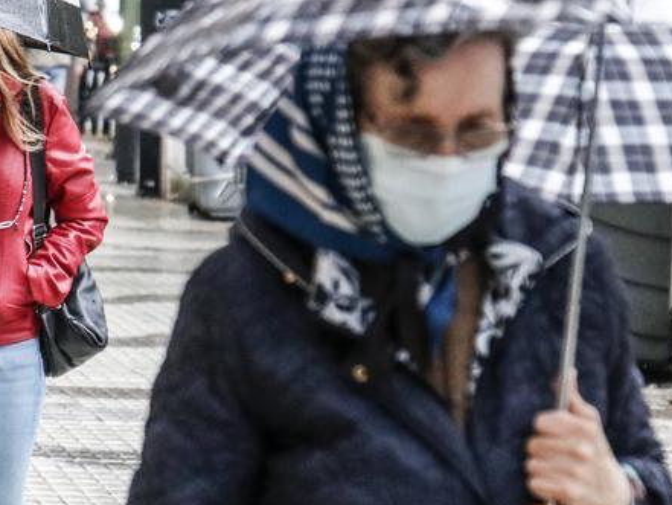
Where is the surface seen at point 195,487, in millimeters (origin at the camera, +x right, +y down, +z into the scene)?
(-147, 246, 2908)

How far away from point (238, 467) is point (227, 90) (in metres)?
0.66

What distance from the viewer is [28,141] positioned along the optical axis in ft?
19.4

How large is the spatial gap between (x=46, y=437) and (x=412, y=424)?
8501 millimetres

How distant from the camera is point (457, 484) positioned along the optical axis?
2.90 meters

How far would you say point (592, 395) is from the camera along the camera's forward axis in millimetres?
3028

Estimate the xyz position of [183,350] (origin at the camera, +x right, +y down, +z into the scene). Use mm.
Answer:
(-161, 103, 2946)

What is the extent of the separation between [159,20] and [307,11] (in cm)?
2194

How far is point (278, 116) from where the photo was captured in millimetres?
3006

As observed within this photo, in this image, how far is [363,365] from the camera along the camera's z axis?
2891 mm

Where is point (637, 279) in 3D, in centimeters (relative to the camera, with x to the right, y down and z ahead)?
(155, 14, 1434)

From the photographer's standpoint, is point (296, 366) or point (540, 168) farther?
point (540, 168)

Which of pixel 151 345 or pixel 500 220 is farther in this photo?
pixel 151 345

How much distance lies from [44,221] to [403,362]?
3.16 m

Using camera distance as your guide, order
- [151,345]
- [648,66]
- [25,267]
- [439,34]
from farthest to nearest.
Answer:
[151,345]
[25,267]
[648,66]
[439,34]

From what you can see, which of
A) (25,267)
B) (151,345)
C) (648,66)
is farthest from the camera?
(151,345)

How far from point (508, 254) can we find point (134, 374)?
420 inches

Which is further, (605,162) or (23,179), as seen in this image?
(23,179)

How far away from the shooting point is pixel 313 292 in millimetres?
2900

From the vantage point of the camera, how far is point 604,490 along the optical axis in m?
2.93

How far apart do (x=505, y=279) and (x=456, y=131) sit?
0.18 m

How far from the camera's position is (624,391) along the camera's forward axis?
3.12m

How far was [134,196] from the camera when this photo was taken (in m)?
27.0
